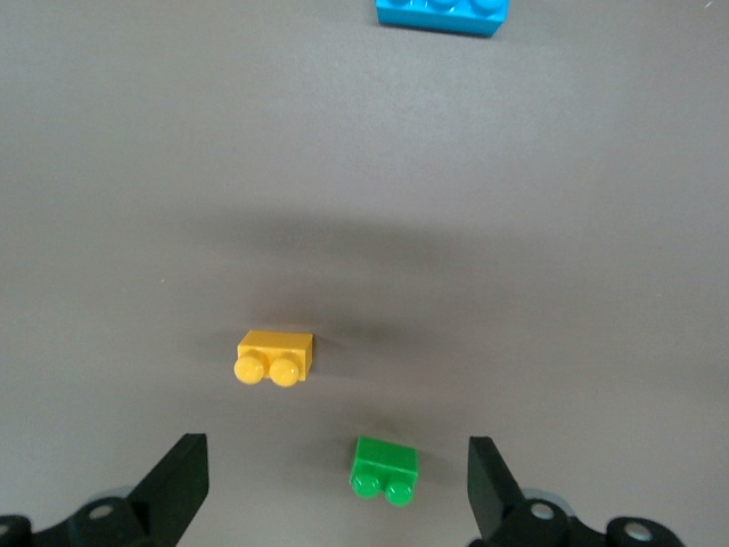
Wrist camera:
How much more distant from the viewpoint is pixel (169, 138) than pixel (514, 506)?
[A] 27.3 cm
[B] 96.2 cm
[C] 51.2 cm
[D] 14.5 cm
A
